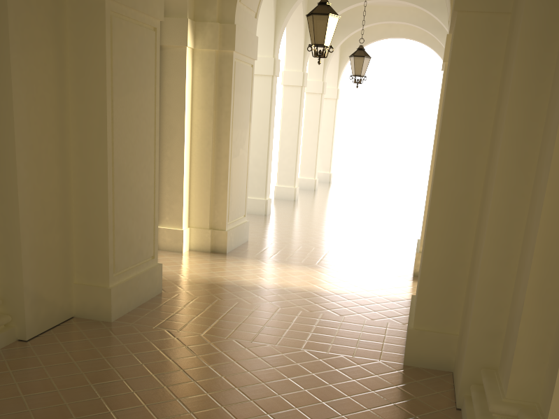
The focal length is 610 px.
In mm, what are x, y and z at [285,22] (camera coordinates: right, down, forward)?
(147, -4606, 16347)

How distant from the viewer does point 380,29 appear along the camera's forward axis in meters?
26.8

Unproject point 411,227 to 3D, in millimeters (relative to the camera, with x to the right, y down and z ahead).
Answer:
(3552, 494, 16554)

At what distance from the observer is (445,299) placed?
253 inches

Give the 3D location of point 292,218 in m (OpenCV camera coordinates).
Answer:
(0.36, 0.26, 16.65)

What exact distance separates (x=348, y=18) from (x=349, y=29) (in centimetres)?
38

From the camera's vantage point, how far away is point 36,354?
6.18m

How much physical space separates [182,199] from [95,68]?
455 centimetres

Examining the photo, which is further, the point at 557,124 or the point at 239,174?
the point at 239,174

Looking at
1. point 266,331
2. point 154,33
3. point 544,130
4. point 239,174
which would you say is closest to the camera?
point 544,130

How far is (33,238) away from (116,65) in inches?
84.7

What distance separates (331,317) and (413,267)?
3.98 metres

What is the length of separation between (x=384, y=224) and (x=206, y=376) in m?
11.4

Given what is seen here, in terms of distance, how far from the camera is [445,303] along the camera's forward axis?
6431 millimetres

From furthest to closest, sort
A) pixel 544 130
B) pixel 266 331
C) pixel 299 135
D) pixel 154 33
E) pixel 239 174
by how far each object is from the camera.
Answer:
1. pixel 299 135
2. pixel 239 174
3. pixel 154 33
4. pixel 266 331
5. pixel 544 130

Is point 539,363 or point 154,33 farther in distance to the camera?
point 154,33

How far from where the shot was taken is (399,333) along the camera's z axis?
25.1ft

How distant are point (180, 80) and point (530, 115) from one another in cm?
721

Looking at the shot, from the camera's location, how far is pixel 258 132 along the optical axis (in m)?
16.7

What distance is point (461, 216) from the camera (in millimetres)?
6302

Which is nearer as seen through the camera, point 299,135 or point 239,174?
point 239,174

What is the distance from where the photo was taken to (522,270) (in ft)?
15.9

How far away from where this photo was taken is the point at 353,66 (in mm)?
14124
